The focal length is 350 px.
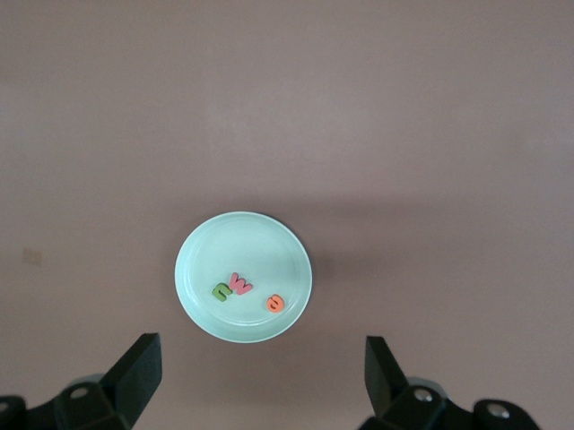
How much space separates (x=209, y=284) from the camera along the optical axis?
0.523 metres

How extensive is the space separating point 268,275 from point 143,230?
19.9 cm

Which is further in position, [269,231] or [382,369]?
[269,231]

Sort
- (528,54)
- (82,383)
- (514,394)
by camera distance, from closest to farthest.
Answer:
(82,383) < (528,54) < (514,394)

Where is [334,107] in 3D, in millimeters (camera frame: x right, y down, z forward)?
(62, -150, 478)

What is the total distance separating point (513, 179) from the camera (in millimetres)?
486

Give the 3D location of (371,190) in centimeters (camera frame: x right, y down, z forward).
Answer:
(11.8, -3.7, 49.6)

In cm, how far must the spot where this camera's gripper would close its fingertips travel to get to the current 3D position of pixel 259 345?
40.5

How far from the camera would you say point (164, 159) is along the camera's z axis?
1.635 feet

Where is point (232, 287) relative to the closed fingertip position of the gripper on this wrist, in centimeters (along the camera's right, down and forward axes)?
(-7.3, 4.6, 35.3)

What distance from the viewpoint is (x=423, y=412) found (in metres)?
0.097

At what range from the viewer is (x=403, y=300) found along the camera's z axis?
521mm

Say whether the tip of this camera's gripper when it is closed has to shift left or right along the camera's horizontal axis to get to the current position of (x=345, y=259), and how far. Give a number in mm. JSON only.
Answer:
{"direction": "right", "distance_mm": 94}

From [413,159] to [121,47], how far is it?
434mm

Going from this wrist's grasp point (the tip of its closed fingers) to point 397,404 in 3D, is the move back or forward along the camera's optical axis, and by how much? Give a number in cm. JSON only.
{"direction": "back", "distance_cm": 6.2}

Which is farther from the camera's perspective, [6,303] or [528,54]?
[6,303]

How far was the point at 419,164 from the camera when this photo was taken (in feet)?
1.598

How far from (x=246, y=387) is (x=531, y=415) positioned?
0.451m

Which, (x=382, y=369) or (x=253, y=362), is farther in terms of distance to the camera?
(x=253, y=362)

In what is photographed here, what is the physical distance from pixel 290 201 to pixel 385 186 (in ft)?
0.450

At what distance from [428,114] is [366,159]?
0.338 ft

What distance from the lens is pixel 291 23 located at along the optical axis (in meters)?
0.462

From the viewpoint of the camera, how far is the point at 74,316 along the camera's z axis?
54.4 cm

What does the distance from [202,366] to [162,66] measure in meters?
0.455

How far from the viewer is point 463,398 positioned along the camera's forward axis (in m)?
0.540

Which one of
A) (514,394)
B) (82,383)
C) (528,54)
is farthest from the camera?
(514,394)

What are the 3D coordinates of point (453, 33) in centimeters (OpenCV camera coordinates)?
(21.8, -24.4, 45.7)
